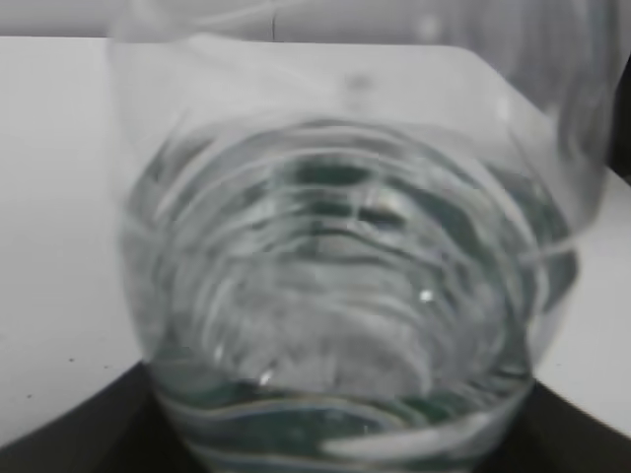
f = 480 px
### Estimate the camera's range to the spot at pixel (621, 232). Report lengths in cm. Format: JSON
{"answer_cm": 24.6}

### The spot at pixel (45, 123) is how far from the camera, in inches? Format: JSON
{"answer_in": 12.4}

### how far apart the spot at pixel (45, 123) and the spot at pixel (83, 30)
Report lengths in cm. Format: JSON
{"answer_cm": 24.8}

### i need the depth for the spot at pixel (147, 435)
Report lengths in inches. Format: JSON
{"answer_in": 3.0}

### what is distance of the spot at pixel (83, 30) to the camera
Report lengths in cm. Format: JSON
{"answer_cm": 51.0}

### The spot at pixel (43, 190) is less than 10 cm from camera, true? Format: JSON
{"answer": false}

